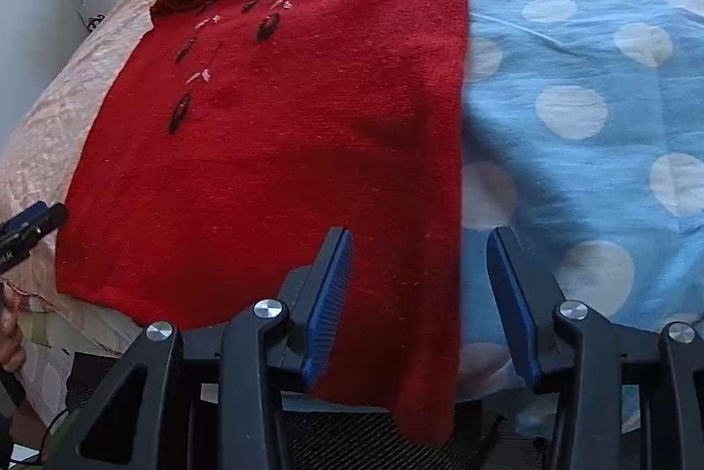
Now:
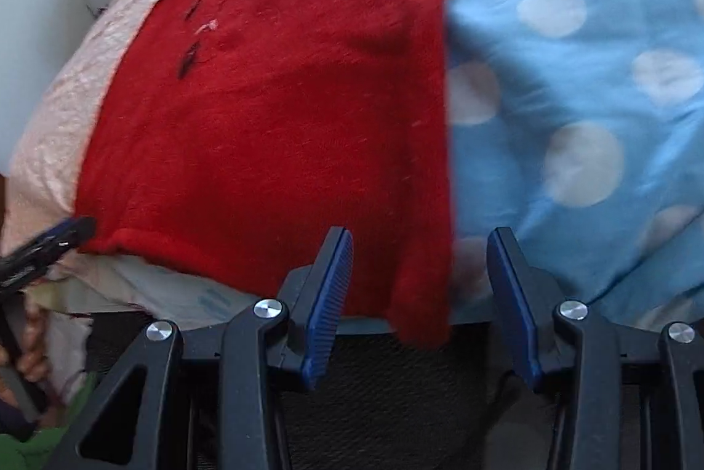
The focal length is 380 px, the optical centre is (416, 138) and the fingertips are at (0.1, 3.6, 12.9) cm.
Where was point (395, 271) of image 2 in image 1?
[403, 375]
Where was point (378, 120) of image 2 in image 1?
[387, 219]
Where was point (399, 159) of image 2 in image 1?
[409, 263]
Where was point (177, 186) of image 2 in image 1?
[168, 258]
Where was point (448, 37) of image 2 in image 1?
[464, 132]
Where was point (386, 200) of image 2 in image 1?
[394, 304]
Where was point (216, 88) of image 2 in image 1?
[209, 154]
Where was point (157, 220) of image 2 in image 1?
[148, 288]
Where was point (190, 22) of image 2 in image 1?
[181, 66]
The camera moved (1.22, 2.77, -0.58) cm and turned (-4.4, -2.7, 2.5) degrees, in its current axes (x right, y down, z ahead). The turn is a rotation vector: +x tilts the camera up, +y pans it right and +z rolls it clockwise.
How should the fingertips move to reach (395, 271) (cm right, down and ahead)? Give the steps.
In image 1: (403, 375)
Lens distortion: too large to triangulate
Depth by eye ≈ 13.1 cm
Right of the camera ≈ -0.8 cm
Down from the camera ≈ 4.8 cm
Offset = (right, down, depth) − fingertips = (-0.8, 4.8, 13.1) − (0.1, 3.6, 12.9) = (-0.9, 1.2, 0.2) cm
Between the fingers? maybe
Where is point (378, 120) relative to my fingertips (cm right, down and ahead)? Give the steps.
In image 1: (387, 219)
Lens distortion: small
Corrected for the turn = (387, 219) rotated by (4.4, 2.7, -2.5) degrees = (408, 190)
Disparity in y = 190 − 120 = 70 px
Pixels from centre = 190 − 138 = 52 px
Depth = (focal length × move down − pixels from centre × move ahead) ÷ disparity = (380 × 2.77 − 52 × (-0.58)) ÷ 70 = (1052.6 − (-30.16)) ÷ 70 = 1082.76 ÷ 70 = 15.5 cm
Right of the camera = (x − centre x) × depth ÷ focal length = (378 − 416) × 15.5 ÷ 380 = -1.6 cm
Down from the camera = (y − centre y) × depth ÷ focal length = (120 − 138) × 15.5 ÷ 380 = -0.7 cm
Offset = (right, down, depth) − fingertips = (-1.6, -0.7, 15.5) − (0.1, 3.6, 12.9) = (-1.7, -4.3, 2.6) cm
Between the fingers? no
